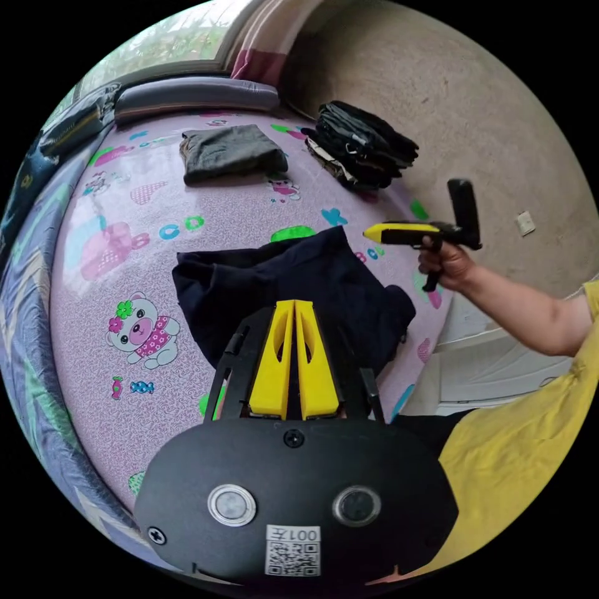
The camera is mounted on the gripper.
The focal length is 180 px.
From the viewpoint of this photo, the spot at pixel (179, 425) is 197 millimeters away.
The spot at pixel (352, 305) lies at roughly 342 millimeters from the camera.
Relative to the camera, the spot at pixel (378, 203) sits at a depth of 707 millimeters.
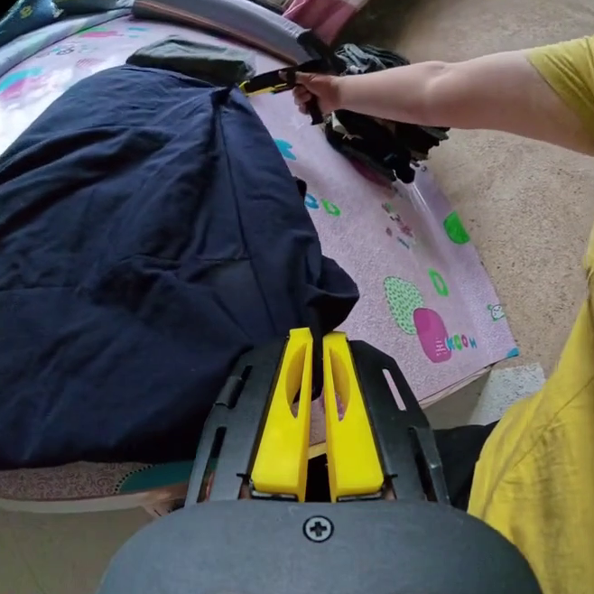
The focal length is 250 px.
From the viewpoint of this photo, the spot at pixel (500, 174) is 620 millimeters away.
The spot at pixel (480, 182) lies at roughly 682 millimeters from the camera.
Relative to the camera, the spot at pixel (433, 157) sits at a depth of 834 millimeters.
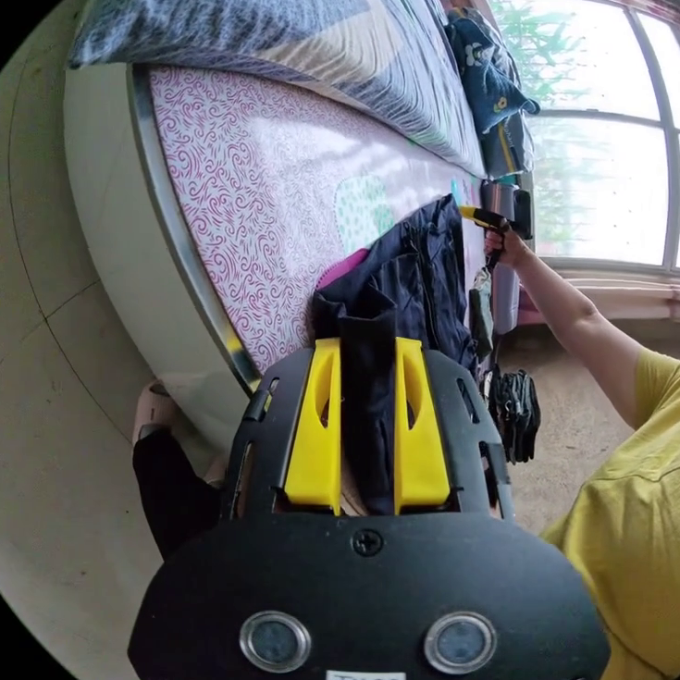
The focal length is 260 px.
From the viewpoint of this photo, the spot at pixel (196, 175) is 111 millimeters away.
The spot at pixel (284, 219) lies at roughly 165 millimeters from the camera.
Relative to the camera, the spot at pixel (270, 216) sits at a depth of 155 millimeters.
